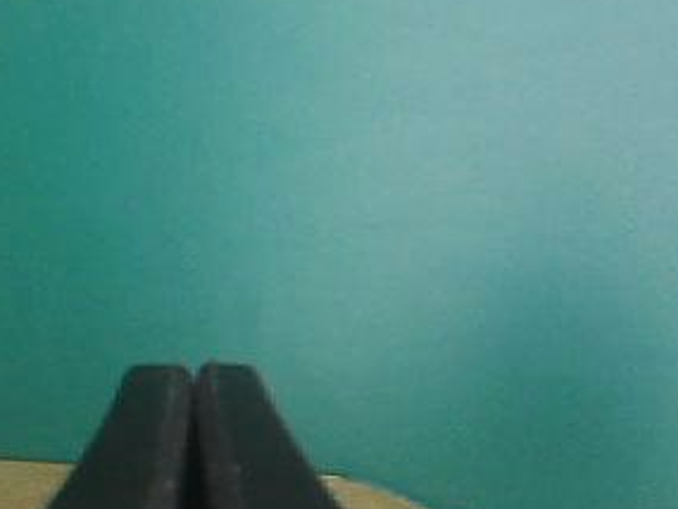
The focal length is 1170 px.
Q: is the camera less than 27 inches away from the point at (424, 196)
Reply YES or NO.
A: YES
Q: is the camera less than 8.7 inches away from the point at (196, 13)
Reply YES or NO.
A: NO
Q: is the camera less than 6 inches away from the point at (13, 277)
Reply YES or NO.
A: NO
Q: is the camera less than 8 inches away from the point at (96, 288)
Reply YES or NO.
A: NO
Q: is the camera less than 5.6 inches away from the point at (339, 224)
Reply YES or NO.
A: NO
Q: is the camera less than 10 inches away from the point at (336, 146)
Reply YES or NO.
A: NO
